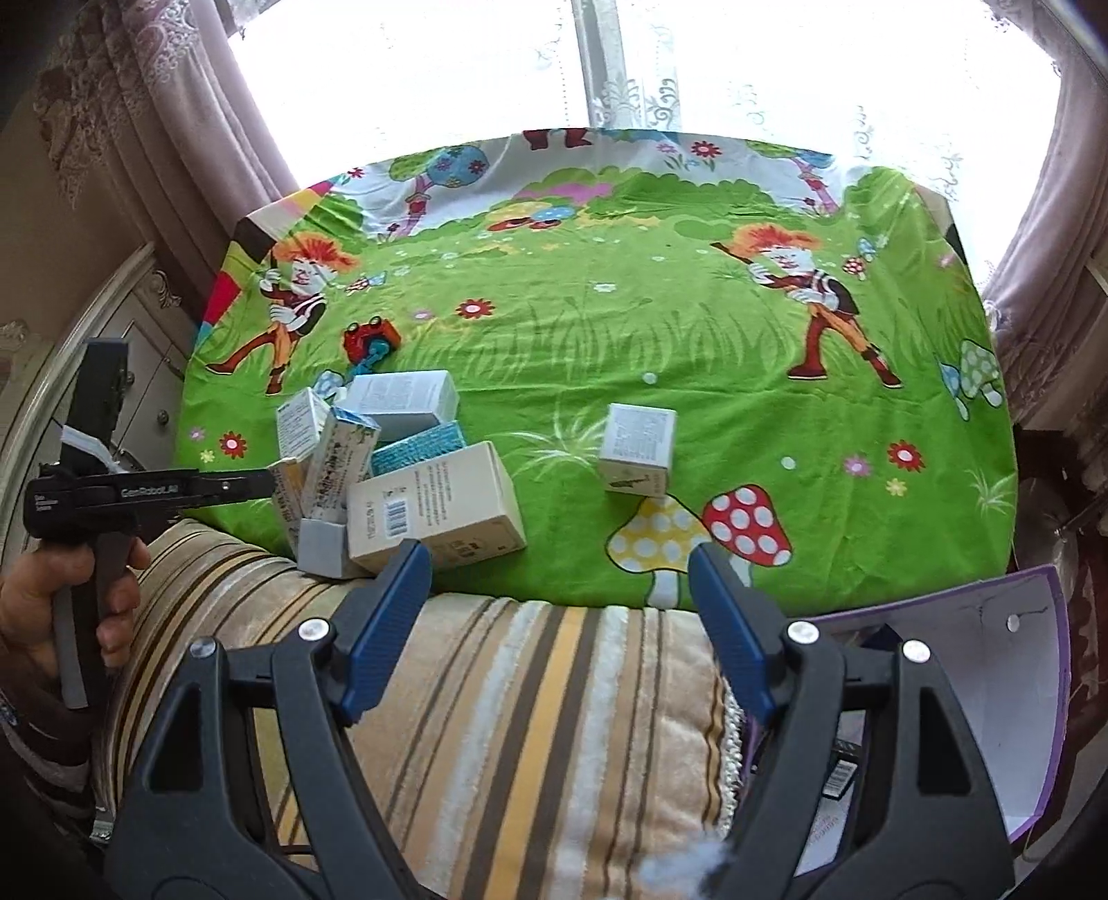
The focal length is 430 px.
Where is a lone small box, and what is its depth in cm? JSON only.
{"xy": [638, 447], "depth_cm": 23.9}
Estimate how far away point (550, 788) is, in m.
0.116
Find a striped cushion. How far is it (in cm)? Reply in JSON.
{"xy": [527, 727], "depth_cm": 13.8}
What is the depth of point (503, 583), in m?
0.245
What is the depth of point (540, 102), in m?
0.575
